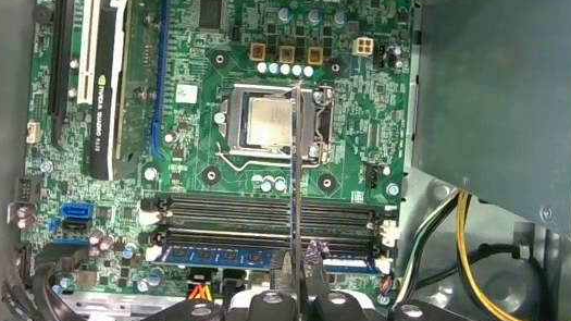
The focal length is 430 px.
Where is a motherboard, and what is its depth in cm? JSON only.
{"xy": [189, 49], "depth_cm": 27.8}
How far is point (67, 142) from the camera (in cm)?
27.4
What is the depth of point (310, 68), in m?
0.272
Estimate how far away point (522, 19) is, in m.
0.178
